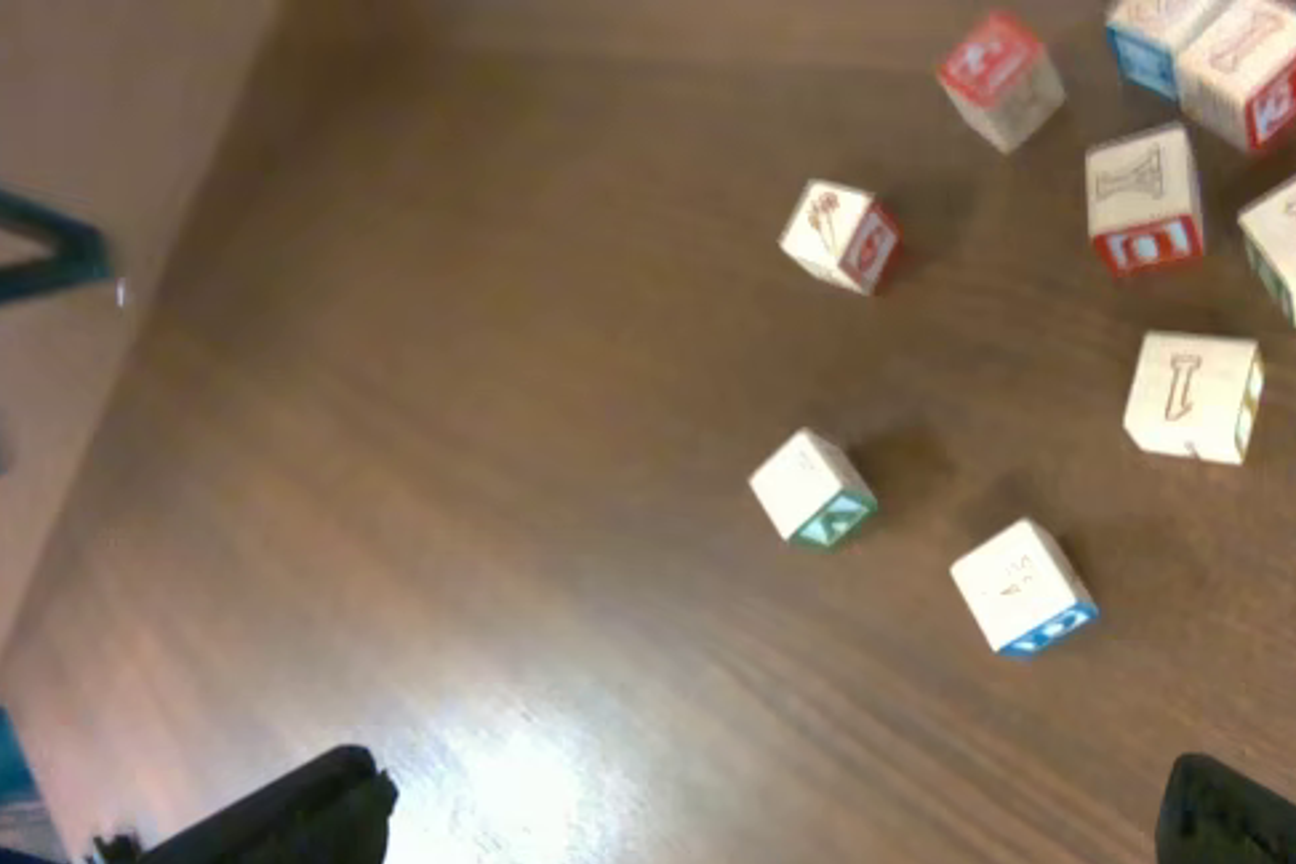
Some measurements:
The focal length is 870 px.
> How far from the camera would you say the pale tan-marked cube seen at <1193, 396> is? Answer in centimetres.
about 25.0 cm
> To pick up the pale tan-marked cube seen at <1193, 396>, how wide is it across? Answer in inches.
about 1.4 in
